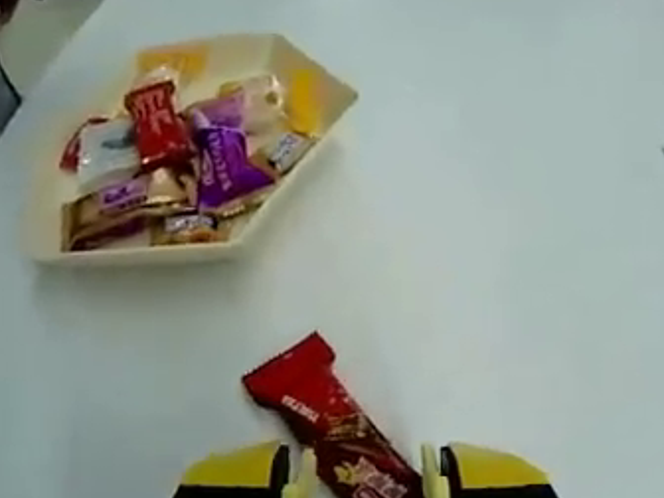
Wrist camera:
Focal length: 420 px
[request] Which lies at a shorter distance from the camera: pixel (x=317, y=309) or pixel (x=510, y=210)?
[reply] pixel (x=317, y=309)
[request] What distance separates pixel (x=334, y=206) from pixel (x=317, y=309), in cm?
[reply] around 6.1 centimetres
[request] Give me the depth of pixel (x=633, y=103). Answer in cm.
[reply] around 28.9 centimetres
